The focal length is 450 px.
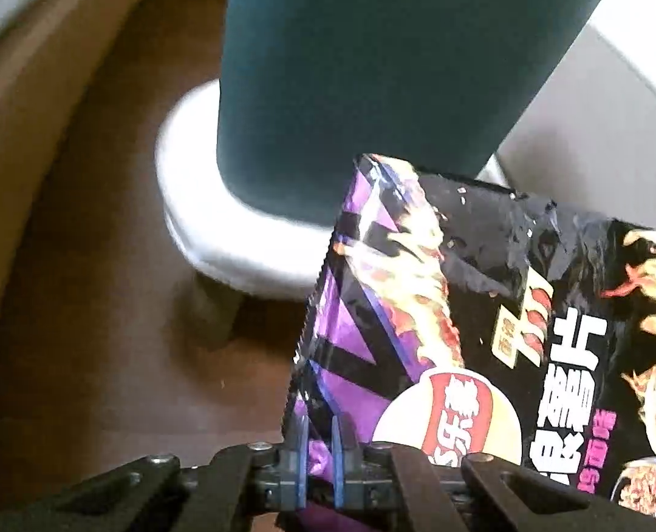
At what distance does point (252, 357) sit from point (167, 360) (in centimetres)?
8.8

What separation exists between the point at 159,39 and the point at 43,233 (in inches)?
19.64

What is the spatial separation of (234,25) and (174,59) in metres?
0.580

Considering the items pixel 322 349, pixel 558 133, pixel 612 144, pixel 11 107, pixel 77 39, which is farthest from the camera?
pixel 558 133

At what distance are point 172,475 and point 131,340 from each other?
0.396 metres

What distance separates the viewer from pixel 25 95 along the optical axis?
0.223 m

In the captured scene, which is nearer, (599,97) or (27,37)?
(27,37)

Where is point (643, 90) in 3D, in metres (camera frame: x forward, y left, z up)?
(0.360, -0.323, 0.193)

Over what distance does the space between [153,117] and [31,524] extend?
25.88 inches

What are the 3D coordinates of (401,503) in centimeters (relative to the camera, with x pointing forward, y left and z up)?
(7.3, -1.3, -4.2)

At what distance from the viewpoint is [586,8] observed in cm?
19.1

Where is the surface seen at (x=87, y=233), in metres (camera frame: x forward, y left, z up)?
(0.486, 0.284, 0.045)

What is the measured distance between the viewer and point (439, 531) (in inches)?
2.37

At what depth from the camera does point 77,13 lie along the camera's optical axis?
11.18 inches

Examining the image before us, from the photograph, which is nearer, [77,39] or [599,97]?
[77,39]

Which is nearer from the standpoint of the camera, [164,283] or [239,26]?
[239,26]

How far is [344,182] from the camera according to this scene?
11.82 inches

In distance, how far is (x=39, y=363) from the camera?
1.308ft

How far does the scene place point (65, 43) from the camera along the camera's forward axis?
0.276 metres

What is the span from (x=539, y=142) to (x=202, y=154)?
42.2 cm

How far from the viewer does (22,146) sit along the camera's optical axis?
0.760 ft

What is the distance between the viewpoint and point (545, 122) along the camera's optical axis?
51.7 centimetres

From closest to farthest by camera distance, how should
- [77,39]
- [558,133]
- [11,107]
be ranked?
[11,107], [77,39], [558,133]
